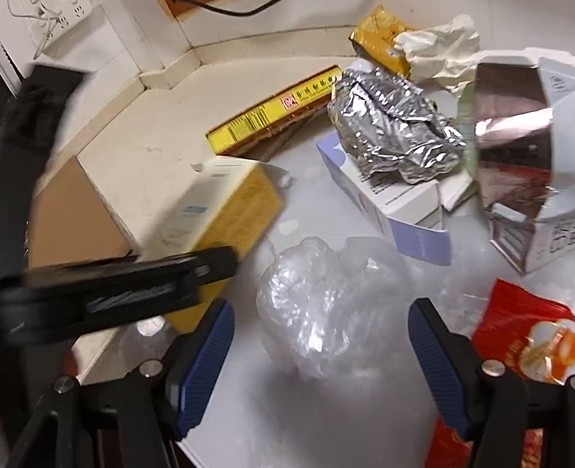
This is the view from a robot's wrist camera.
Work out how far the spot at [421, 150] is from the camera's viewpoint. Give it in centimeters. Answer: 14 centimeters
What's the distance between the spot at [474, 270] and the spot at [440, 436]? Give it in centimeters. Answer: 9 centimeters
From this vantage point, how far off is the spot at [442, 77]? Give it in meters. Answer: 0.23 meters
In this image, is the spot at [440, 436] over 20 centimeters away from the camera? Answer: no
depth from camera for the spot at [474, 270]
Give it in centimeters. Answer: 15 centimeters
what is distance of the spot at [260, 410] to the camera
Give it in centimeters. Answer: 16 centimeters
